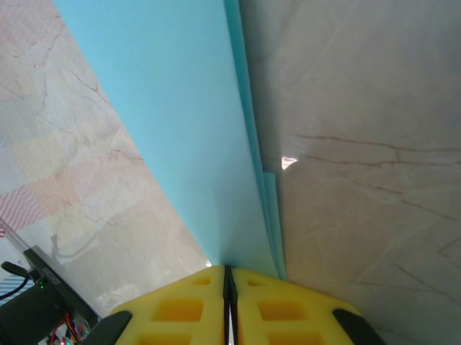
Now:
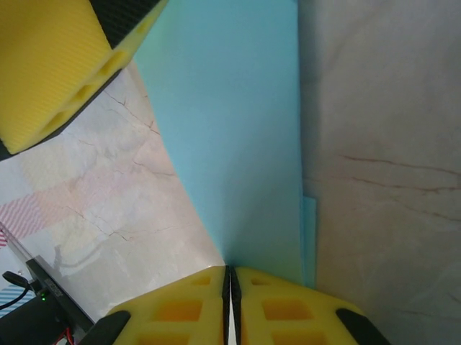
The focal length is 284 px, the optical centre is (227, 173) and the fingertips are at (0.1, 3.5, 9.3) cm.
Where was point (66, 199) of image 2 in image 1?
[54, 188]
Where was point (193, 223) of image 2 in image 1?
[168, 207]
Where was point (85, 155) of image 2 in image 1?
[66, 143]
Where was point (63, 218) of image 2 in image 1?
[53, 207]
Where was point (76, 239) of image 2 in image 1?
[67, 227]
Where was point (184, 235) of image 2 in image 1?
[162, 218]
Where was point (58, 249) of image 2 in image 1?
[55, 238]
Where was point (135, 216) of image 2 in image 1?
[117, 202]
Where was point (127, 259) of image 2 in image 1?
[115, 245]
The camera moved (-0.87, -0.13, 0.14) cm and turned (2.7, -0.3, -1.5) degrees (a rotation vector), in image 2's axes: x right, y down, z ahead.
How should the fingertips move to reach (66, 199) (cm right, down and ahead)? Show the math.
Match in image 1: (54, 188)
Lens distortion: small, but the parallax is too slight for a reliable depth
Depth ≈ 18.7 cm
Right of the camera = (x − centre x) × depth ÷ focal length = (66 − 227) × 18.7 ÷ 284 = -10.6 cm
Down from the camera = (y − centre y) × depth ÷ focal length = (199 − 173) × 18.7 ÷ 284 = 1.7 cm
Offset = (right, down, depth) − fingertips = (-10.6, 1.7, 18.7) − (0.1, 3.5, 9.3) = (-10.7, -1.8, 9.4) cm
Is that point where the fingertips would close? no
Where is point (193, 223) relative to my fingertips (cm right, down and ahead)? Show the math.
Match in image 1: (168, 207)
Lens distortion: small
Corrected for the turn = (168, 207) rotated by (-2.7, 0.3, 1.5) degrees = (168, 219)
Parallax in x = 168 − 193 = -25 px
Pixels from centre = 168 − 227 = -59 px
Depth = (focal length × move right − pixels from centre × move ahead) ÷ parallax = (284 × (-0.87) − (-59) × 0.14) ÷ (-25) = (-247.08 − (-8.26)) ÷ (-25) = -238.82 ÷ (-25) = 9.6 cm
Right of the camera = (x − centre x) × depth ÷ focal length = (193 − 227) × 9.6 ÷ 284 = -1.1 cm
Down from the camera = (y − centre y) × depth ÷ focal length = (223 − 173) × 9.6 ÷ 284 = 1.7 cm
Offset = (right, down, depth) − fingertips = (-1.1, 1.7, 9.6) − (0.1, 3.5, 9.3) = (-1.2, -1.8, 0.3) cm
Is that point where the fingertips would close? maybe
